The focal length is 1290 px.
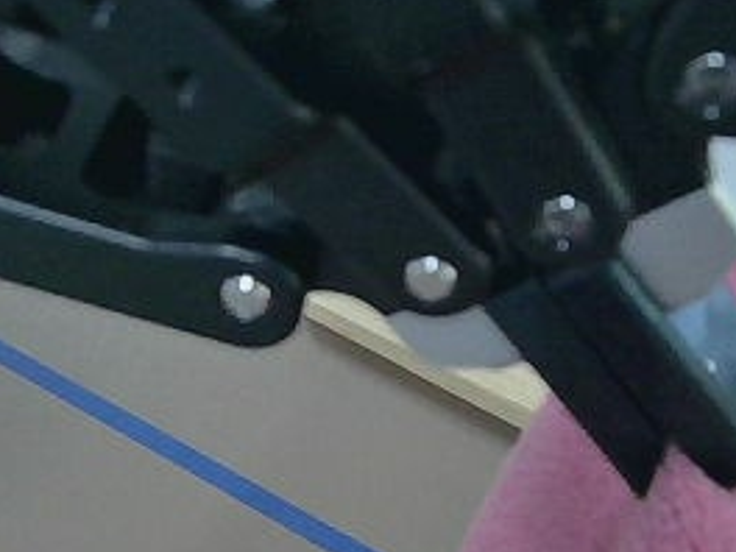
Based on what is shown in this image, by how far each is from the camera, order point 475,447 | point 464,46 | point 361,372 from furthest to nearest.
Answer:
point 361,372 → point 475,447 → point 464,46

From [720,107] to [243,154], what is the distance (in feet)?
0.14

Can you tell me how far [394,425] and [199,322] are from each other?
1.416 feet

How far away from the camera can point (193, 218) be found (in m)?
0.13

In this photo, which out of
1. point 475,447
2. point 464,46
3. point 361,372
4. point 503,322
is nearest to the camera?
point 464,46

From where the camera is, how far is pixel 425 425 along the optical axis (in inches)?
21.96

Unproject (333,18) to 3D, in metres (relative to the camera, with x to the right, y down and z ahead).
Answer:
(-0.003, -0.022, 0.110)

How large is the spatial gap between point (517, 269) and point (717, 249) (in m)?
0.02

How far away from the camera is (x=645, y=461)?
0.14 metres

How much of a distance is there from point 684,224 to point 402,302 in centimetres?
2.9

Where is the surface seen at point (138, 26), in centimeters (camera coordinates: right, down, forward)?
(-1.9, -2.0, 10.8)

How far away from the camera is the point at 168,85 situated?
0.11 m

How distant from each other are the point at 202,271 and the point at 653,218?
0.147ft

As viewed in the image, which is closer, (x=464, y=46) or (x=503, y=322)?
(x=464, y=46)

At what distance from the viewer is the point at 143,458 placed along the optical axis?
1.884 ft

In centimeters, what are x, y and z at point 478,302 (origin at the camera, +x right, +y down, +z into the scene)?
(1.1, 0.3, 12.8)

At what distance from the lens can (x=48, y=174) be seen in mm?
130

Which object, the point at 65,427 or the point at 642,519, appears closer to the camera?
the point at 642,519

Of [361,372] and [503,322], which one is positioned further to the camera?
[361,372]

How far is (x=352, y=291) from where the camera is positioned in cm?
13.1

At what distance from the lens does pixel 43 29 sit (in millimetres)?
115

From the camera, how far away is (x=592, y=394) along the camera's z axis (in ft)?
0.45

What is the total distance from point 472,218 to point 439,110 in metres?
0.01
